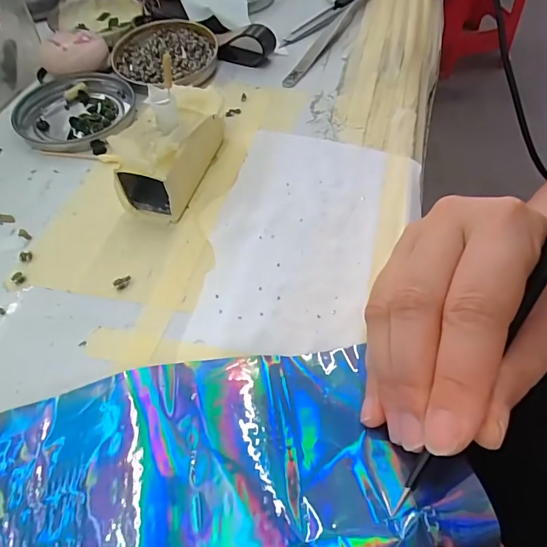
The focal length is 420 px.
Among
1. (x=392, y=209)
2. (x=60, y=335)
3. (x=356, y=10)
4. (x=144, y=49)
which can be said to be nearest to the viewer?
(x=60, y=335)

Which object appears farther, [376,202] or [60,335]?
[376,202]

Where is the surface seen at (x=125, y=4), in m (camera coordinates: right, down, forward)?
(-0.135, -0.246, 0.382)

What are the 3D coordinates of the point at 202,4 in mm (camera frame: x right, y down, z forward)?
(-56, -212, 330)

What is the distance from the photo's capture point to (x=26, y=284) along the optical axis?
0.212 metres

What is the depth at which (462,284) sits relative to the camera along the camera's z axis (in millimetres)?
138

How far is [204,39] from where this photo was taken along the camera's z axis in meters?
0.329

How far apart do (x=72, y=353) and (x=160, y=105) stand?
129 millimetres

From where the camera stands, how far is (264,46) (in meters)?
0.318

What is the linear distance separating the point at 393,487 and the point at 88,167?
24.2 cm

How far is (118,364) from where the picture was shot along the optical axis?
0.615 feet

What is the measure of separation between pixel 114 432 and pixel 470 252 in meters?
0.144

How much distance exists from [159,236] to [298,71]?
0.178 m

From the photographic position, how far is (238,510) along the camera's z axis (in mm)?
135

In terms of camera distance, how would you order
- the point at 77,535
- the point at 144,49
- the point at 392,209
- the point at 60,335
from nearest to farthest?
1. the point at 77,535
2. the point at 60,335
3. the point at 392,209
4. the point at 144,49

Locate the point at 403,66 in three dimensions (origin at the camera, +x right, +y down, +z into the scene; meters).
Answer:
(0.100, -0.158, 0.320)

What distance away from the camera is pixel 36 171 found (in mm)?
263

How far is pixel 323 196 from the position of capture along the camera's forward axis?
243 mm

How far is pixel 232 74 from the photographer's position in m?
0.325

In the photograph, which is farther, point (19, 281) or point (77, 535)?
point (19, 281)

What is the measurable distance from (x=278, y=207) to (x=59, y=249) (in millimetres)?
122

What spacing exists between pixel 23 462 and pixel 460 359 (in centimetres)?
16.2

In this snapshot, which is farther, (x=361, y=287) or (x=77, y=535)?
(x=361, y=287)
